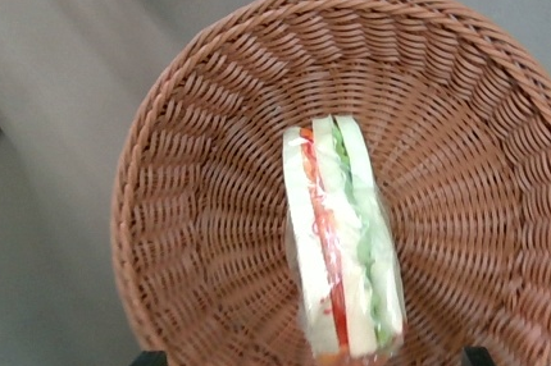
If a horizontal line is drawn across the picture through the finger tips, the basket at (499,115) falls above it.
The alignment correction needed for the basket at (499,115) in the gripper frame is 0.106 m right and 0.063 m up.
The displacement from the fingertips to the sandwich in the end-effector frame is 0.009 m right, 0.003 m up and 0.085 m forward.
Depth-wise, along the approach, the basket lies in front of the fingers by 0.155 m.
